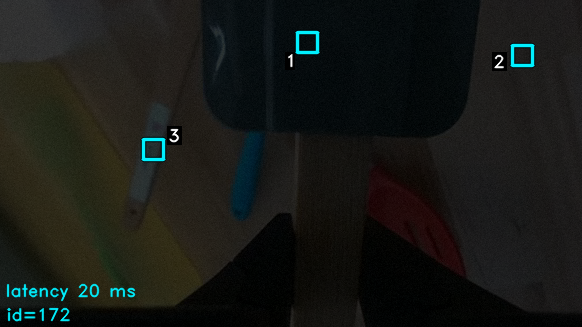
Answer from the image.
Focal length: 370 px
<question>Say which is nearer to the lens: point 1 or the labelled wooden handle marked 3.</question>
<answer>point 1</answer>
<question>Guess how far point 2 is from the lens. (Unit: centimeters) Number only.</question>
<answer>21</answer>
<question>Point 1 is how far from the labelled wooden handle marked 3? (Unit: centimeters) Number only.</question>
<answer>19</answer>
